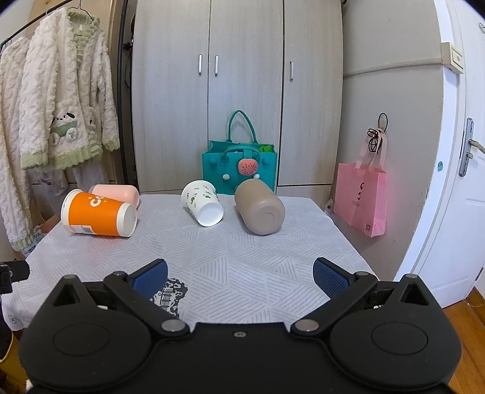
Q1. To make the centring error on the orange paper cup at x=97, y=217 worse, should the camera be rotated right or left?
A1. right

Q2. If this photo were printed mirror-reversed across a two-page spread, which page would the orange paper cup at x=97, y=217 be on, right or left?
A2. right

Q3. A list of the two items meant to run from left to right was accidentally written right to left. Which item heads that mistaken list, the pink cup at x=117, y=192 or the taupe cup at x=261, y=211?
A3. the taupe cup

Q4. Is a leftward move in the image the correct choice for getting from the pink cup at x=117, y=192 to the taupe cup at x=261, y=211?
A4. no

